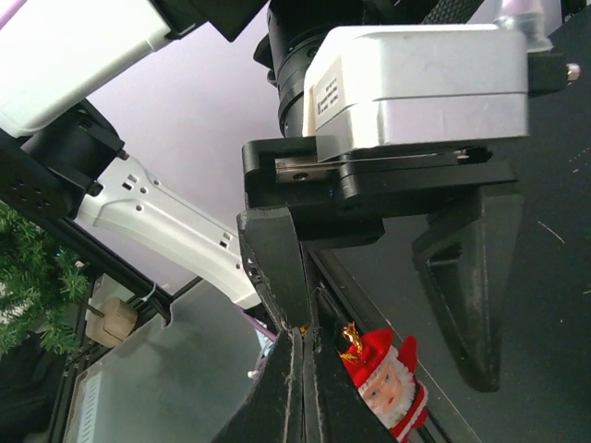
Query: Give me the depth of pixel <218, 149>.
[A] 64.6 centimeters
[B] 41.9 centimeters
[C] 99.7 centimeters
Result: [A]
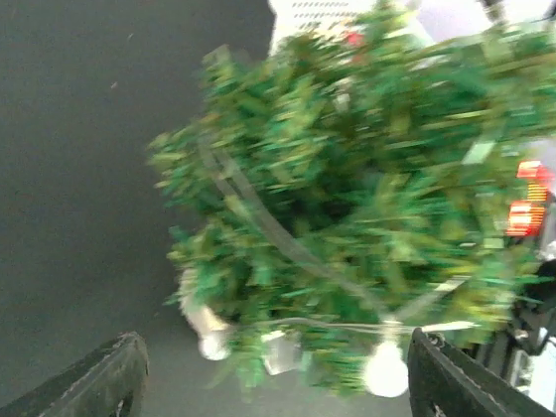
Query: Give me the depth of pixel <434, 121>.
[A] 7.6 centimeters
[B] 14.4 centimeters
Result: [B]
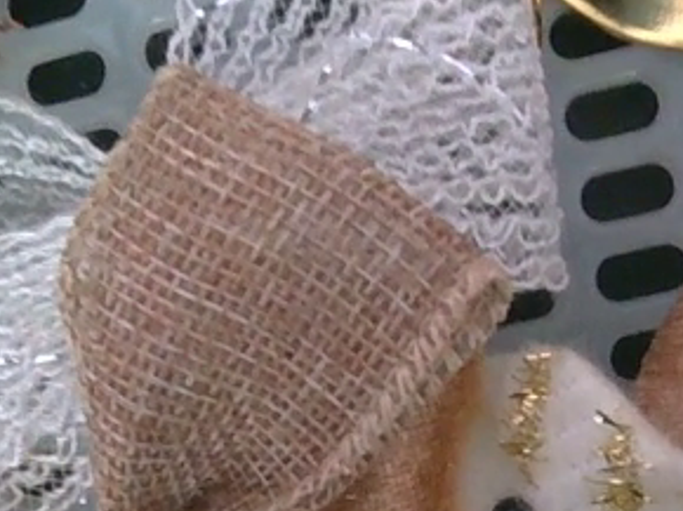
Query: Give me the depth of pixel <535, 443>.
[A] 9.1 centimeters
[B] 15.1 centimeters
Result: [A]
